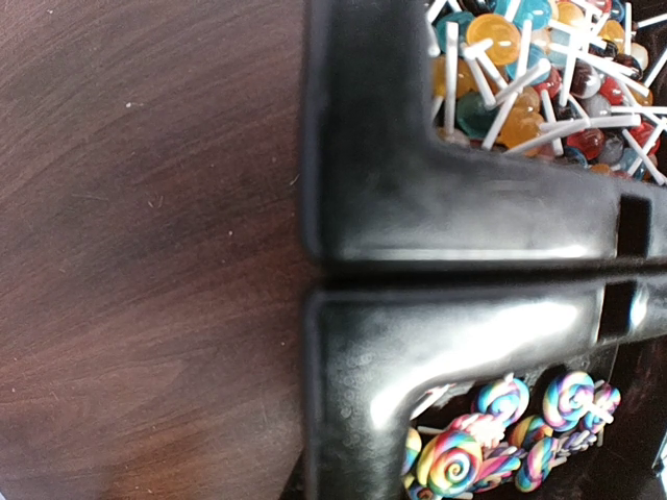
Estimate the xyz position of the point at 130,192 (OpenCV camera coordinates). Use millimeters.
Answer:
(-107, -35, 154)

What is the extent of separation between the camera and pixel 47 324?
6.02 inches

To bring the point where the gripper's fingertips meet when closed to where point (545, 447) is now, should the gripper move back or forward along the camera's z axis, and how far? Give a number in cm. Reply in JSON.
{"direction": "forward", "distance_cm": 2.1}

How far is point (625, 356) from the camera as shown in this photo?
0.130m

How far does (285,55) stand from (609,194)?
16.4 cm

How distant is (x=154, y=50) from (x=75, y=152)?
0.070m

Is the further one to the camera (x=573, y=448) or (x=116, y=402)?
(x=116, y=402)

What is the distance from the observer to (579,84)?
0.101 meters

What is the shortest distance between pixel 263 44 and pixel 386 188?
16.3 cm

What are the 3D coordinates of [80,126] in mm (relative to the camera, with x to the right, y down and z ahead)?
(-143, -73, 145)

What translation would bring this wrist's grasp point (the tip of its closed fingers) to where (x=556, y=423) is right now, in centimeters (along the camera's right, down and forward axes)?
(8.9, 1.6, 2.6)

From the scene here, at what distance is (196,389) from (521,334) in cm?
17.2

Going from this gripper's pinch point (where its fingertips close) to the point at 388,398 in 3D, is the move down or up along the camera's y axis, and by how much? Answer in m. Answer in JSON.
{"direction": "up", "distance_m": 0.036}

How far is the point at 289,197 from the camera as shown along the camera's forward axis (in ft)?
0.538

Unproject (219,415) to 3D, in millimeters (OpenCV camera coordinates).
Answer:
(-67, 84, 170)

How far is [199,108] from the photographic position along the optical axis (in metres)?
0.154

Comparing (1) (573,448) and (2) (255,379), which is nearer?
(1) (573,448)

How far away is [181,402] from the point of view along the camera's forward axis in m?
0.167

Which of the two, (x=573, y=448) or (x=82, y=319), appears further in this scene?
(x=82, y=319)

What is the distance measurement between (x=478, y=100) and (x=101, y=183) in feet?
0.581

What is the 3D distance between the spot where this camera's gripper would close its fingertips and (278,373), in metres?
0.086

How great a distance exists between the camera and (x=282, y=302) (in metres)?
0.169

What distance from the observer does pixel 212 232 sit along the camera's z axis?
0.161 m

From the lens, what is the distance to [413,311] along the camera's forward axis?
39 mm

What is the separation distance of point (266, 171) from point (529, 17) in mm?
131
